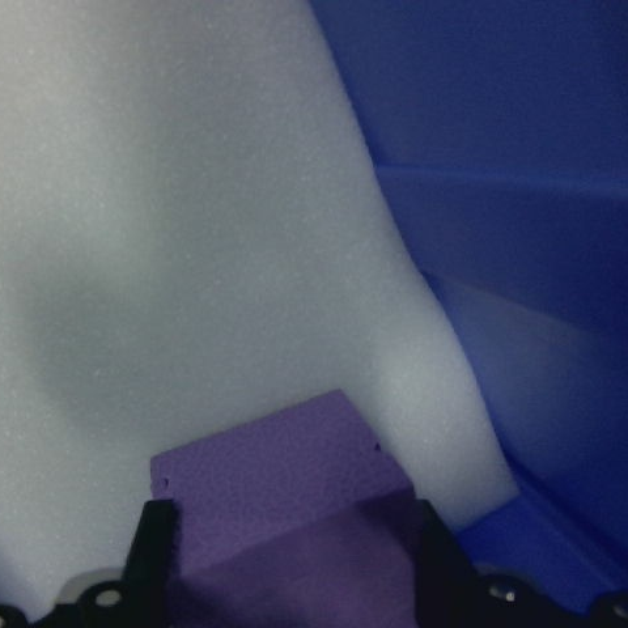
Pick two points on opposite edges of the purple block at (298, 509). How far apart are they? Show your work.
Real size ≈ 5.4 cm
Edge pixels: (181, 511), (415, 508)
Size in pixels = √((415 − 181)² + (511 − 508)²) = 234 px
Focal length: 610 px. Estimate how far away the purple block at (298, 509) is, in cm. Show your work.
Distance from the camera = focal length × real size / size in pixels = 610 × 5.4 / 234 = 14.1 cm
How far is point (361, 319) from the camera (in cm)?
17.8
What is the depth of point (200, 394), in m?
0.179
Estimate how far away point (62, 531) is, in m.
0.184
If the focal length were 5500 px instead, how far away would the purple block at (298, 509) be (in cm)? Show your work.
Distance from the camera = focal length × real size / size in pixels = 5500 × 5.4 / 234 = 126.9 cm
